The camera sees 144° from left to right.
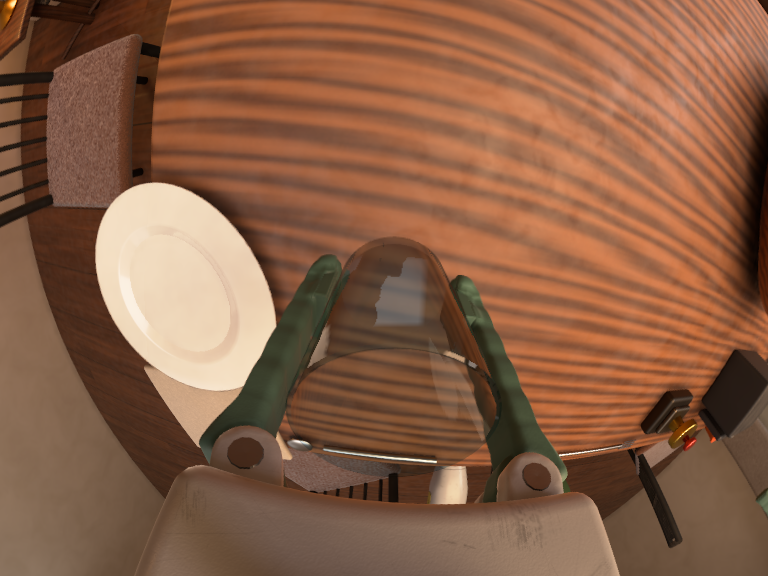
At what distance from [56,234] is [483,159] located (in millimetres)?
2250

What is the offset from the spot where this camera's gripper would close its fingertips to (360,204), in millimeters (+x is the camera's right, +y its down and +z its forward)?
(-27, -81, 104)

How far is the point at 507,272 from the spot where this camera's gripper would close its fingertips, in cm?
18.4

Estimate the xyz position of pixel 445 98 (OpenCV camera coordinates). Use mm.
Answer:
(55, -170, 233)

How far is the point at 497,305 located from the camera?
12.87 inches

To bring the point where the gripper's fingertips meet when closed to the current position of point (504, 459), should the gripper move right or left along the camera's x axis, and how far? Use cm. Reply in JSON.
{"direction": "right", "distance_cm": 3.2}

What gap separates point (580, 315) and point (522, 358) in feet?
0.311

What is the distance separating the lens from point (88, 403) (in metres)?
1.717

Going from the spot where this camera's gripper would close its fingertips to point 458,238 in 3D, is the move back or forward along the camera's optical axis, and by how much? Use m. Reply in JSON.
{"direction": "forward", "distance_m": 0.117}

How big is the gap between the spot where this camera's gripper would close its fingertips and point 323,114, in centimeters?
18.3

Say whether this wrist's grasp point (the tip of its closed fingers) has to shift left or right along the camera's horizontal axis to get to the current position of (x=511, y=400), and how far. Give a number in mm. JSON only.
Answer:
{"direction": "right", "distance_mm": 39}

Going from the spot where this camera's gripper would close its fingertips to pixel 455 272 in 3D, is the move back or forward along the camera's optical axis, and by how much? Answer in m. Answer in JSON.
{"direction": "forward", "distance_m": 0.134}

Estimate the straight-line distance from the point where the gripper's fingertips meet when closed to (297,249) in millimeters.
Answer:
163

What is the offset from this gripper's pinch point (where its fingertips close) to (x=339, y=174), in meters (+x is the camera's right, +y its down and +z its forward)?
(-0.047, -0.108, 0.091)

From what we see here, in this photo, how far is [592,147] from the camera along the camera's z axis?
241 millimetres

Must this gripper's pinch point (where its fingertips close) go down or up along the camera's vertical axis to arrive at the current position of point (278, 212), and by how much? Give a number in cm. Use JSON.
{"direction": "up", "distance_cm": 7.7}

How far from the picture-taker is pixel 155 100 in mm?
223

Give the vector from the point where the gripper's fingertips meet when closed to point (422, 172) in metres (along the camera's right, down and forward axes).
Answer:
(0.030, -0.108, 0.089)

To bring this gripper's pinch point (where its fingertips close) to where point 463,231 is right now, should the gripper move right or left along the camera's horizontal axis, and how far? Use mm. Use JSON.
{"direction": "right", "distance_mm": 73}

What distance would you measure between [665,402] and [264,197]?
0.771 meters
